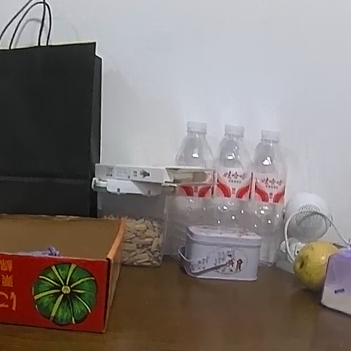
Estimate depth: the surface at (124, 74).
Roughly 67.9 cm from the viewpoint.
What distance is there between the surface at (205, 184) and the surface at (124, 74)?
My estimate is 23.5 cm.
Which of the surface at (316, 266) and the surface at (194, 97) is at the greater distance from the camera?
The surface at (194, 97) is further.
